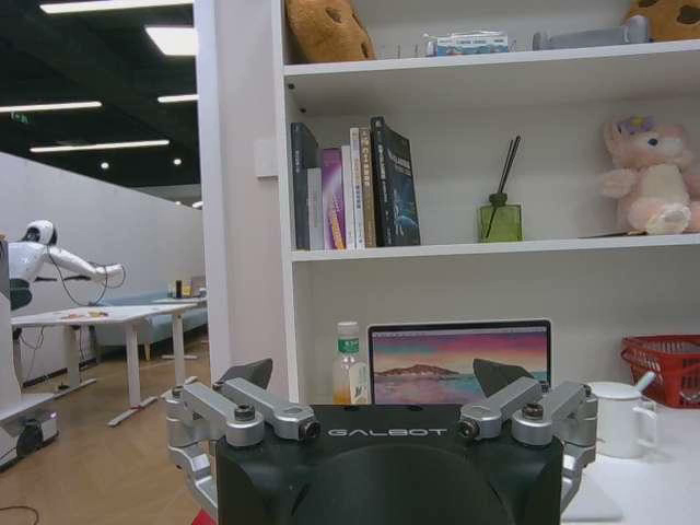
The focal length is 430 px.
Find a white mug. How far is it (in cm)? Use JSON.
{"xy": [628, 421], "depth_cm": 66.0}
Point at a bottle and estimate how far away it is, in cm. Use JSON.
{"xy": [351, 374], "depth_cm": 81.5}
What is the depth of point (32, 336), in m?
4.033
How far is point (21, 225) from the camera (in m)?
4.093
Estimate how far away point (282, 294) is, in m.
1.056
